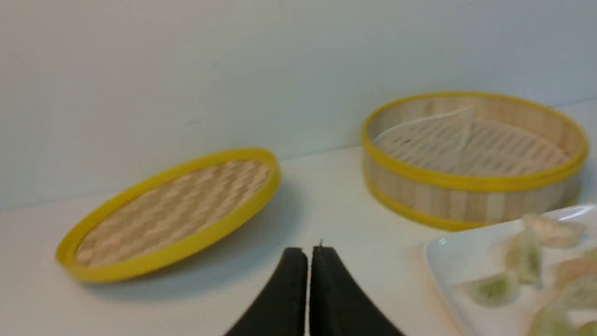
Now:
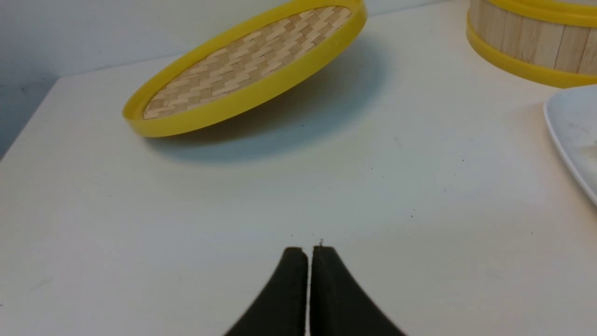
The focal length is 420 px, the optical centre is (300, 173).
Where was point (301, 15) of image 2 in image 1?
[226, 164]
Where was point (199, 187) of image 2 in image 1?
[128, 331]
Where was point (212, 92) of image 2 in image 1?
[144, 234]
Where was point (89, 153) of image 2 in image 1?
[14, 295]
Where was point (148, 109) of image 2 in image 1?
[80, 249]
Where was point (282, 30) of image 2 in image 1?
[210, 176]
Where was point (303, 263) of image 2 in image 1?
on the gripper
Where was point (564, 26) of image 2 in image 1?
[432, 185]
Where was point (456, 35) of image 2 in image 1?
[356, 179]
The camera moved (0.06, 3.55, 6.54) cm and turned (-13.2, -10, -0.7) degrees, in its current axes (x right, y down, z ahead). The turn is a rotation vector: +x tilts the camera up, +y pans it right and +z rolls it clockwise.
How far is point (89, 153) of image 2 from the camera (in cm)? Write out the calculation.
Same point in image 1: (14, 295)
Lens distortion: small
Corrected for the turn = (14, 295) rotated by (13.2, 10, 0.7) degrees = (118, 186)
Parallax in y = 186 - 153 = 33 px
Pixels from centre = 186 - 173 = 13 px
Depth = (focal length * move down - pixels from centre * move ahead) / parallax = (420 * 3.55 - 13 * 6.54) / 33 = (1491 - 85.02) / 33 = 1405.98 / 33 = 42.6 cm
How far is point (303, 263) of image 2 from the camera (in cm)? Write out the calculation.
Same point in image 1: it moves with the camera, so can't triangulate
Depth ~ 10.3 cm
